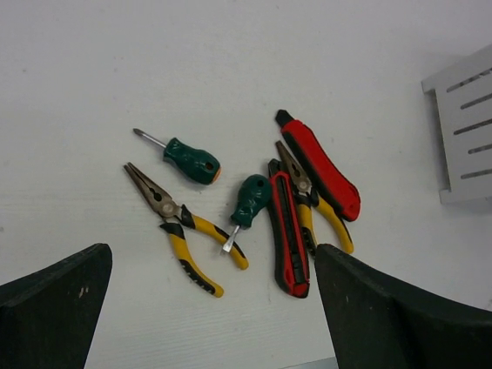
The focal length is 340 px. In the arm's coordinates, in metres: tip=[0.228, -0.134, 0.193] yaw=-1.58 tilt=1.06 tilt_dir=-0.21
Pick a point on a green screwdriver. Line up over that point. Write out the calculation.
Green screwdriver: at (254, 191)
Going straight down, the gripper lands at: (150, 257)
Gap right in the image ~ 0.102 m
Gap up in the image ~ 0.068 m
Image right, in the arm's axes = (cos(yaw), sin(yaw)) = (cos(-1.58), sin(-1.58)) = (-0.009, -1.000)
Image up, in the arm's axes = (-sin(yaw), cos(yaw)) = (1.000, -0.009)
Move = gap right * image right + gap up * image up = 0.102 * (-0.009, -1.000) + 0.068 * (1.000, -0.009) = (0.067, -0.103) m
Target = tip + move = (0.228, -0.134) + (0.067, -0.103) = (0.295, -0.237) m
Distance to move = sqrt(0.067**2 + (-0.103)**2) = 0.123 m
Lined up to begin with (within 0.02 m)? 0.123 >= 0.02, so no
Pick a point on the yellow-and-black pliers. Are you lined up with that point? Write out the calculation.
Yellow-and-black pliers: at (156, 196)
Going straight down, the gripper lands at: (150, 257)
Gap right in the image ~ 0.003 m
Gap up in the image ~ 0.061 m
Image right, in the arm's axes = (cos(yaw), sin(yaw)) = (cos(-1.58), sin(-1.58)) = (-0.009, -1.000)
Image up, in the arm's axes = (-sin(yaw), cos(yaw)) = (1.000, -0.009)
Move = gap right * image right + gap up * image up = 0.003 * (-0.009, -1.000) + 0.061 * (1.000, -0.009) = (0.061, -0.004) m
Target = tip + move = (0.228, -0.134) + (0.061, -0.004) = (0.289, -0.138) m
Distance to move = sqrt(0.061**2 + (-0.004)**2) = 0.061 m
Lined up (within 0.02 m)? 0.061 >= 0.02, so no
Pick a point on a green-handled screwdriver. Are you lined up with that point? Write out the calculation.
Green-handled screwdriver: at (194, 163)
Going straight down, the gripper lands at: (150, 257)
Gap right in the image ~ 0.037 m
Gap up in the image ~ 0.093 m
Image right, in the arm's axes = (cos(yaw), sin(yaw)) = (cos(-1.58), sin(-1.58)) = (-0.009, -1.000)
Image up, in the arm's axes = (-sin(yaw), cos(yaw)) = (1.000, -0.009)
Move = gap right * image right + gap up * image up = 0.037 * (-0.009, -1.000) + 0.093 * (1.000, -0.009) = (0.093, -0.038) m
Target = tip + move = (0.228, -0.134) + (0.093, -0.038) = (0.321, -0.172) m
Distance to move = sqrt(0.093**2 + (-0.038)**2) = 0.100 m
Lined up (within 0.02 m)? 0.100 >= 0.02, so no
